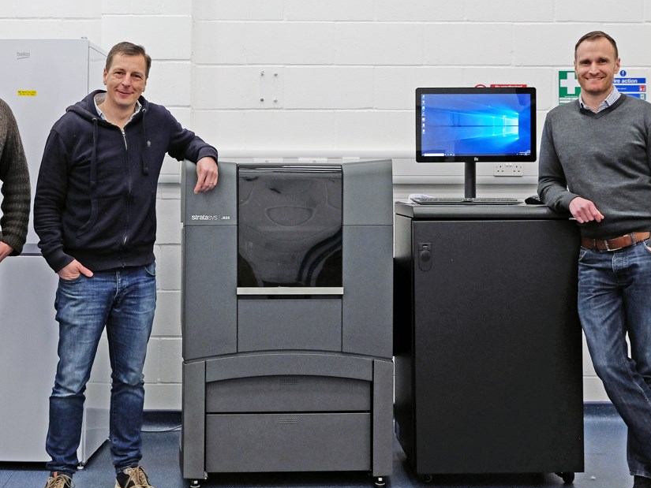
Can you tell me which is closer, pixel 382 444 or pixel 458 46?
pixel 382 444

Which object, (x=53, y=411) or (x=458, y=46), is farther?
(x=458, y=46)

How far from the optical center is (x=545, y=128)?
2524mm

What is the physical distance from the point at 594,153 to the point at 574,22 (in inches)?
50.9

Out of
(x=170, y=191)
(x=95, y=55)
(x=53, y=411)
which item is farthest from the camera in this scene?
(x=170, y=191)

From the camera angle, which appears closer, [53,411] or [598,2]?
[53,411]

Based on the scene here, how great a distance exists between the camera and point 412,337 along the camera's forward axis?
2.49 m

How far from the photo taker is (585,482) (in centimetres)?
260

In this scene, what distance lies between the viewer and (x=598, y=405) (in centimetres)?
344

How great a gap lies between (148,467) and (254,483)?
1.36 ft

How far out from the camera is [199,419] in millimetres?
2413

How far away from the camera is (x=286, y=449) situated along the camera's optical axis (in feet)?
8.04

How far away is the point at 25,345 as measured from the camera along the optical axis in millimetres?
2558

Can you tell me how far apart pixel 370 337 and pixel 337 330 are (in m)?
0.11

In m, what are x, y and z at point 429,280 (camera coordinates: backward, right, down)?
(-2.48, 0.33, 0.12)

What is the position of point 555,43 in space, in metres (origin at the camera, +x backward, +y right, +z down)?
(-3.40, 0.98, -0.86)

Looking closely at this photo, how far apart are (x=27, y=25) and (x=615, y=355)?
263 cm

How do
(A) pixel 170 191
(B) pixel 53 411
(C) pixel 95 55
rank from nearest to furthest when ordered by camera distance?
(B) pixel 53 411, (C) pixel 95 55, (A) pixel 170 191

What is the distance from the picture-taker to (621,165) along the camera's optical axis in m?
2.32

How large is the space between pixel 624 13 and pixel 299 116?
4.80ft

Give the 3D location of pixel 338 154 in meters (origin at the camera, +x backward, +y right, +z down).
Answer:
(-3.30, 0.05, -0.38)

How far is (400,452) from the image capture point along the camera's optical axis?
9.55ft

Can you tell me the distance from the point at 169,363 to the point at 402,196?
4.03 ft
